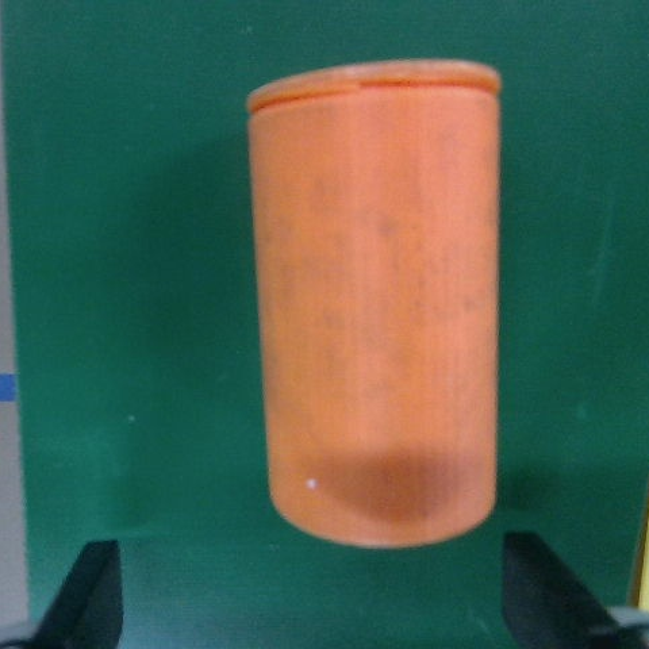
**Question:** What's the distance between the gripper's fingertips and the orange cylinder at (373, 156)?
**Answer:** Approximately 101 millimetres

